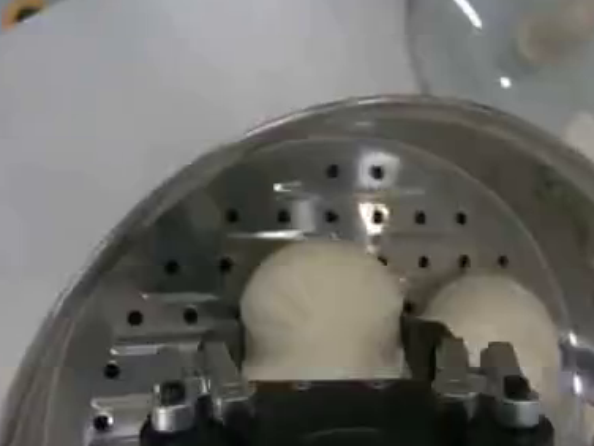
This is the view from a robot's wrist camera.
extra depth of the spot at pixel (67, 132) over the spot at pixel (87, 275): 199 millimetres
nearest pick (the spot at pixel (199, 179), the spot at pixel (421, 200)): The spot at pixel (199, 179)
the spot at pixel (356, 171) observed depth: 260 millimetres
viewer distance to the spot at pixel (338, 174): 258 millimetres
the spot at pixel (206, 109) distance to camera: 388 millimetres
